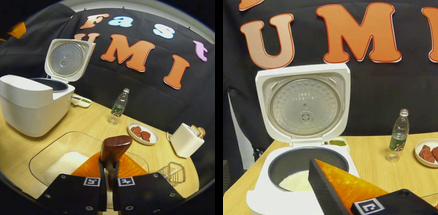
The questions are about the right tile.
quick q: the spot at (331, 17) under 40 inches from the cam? yes
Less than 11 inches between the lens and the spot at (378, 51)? no
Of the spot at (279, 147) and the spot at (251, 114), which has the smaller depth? the spot at (279, 147)
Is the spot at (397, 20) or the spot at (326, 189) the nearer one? the spot at (326, 189)
